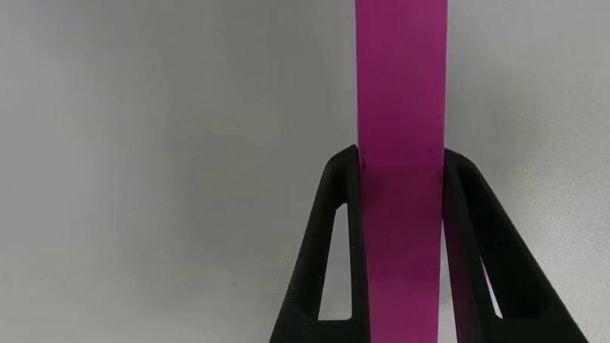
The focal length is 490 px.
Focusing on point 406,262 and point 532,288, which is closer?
point 532,288

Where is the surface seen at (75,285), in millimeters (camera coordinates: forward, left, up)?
(173, 76, -39)

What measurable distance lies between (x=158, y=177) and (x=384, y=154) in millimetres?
79

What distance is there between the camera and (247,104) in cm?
15.2

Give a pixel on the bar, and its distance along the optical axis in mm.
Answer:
(401, 68), 110 mm

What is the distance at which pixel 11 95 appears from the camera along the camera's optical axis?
16.4 cm

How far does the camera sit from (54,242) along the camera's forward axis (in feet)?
0.56

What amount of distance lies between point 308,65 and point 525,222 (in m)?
0.08

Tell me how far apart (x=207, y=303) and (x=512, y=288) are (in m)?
0.11

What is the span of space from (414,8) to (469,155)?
2.19 inches

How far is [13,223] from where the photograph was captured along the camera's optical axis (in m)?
0.17

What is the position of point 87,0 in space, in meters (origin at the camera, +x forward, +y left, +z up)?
(0.155, 0.063, 0.051)

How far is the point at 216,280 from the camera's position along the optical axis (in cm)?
16.5

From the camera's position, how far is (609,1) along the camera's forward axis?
5.10 inches

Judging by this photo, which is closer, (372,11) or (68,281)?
(372,11)

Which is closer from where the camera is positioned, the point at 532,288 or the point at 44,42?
the point at 532,288

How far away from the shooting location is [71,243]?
17.1cm

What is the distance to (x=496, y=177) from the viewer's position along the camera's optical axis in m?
0.14
